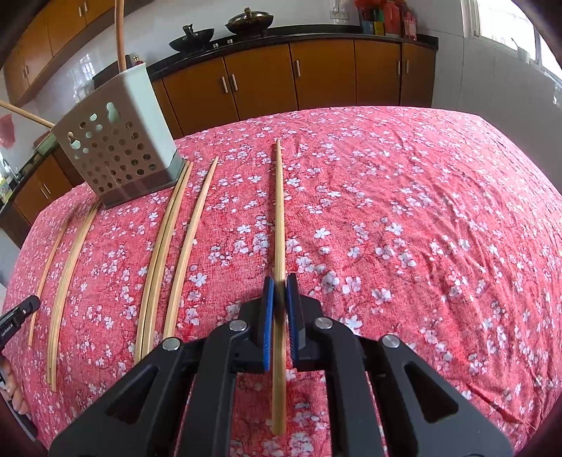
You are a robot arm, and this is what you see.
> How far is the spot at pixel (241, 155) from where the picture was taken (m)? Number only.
0.247
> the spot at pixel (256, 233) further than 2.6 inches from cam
yep
